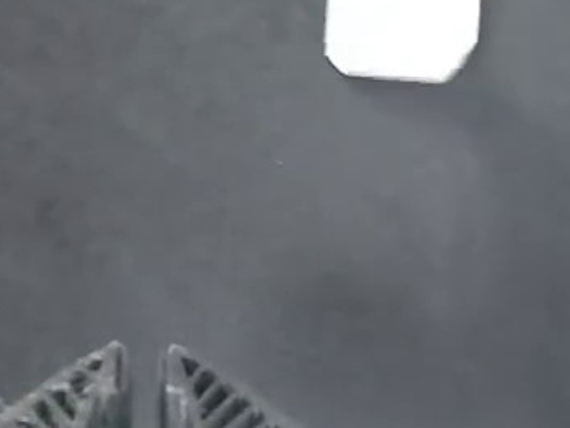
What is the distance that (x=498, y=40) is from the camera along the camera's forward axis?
0.191 meters

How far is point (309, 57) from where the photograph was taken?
185mm

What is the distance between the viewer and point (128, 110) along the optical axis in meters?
0.177

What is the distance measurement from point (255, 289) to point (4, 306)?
0.059 meters

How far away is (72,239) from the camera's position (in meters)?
0.170

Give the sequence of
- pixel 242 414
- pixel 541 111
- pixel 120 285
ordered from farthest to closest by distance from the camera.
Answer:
pixel 541 111 → pixel 120 285 → pixel 242 414

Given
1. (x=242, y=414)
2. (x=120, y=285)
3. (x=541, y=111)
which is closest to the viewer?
(x=242, y=414)

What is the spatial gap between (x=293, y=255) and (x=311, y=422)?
3.9cm

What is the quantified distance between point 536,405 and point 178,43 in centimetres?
11.9

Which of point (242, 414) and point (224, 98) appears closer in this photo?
point (242, 414)

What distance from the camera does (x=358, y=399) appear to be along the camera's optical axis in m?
0.172

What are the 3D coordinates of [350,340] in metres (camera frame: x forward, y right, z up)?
(0.174, 0.015, -0.029)

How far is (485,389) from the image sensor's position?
6.91 inches

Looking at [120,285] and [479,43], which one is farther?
[479,43]

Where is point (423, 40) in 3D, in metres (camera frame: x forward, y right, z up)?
(0.189, 0.033, 0.042)

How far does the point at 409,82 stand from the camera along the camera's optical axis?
0.187 metres

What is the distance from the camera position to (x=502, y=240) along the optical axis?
0.601 ft

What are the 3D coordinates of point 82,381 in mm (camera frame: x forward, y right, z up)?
(111, -31, -26)

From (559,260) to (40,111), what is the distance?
127 mm

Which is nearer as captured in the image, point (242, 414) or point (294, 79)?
point (242, 414)

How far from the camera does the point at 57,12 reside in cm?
17.9

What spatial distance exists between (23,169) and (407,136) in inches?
3.62

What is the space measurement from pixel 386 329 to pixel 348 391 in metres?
0.017
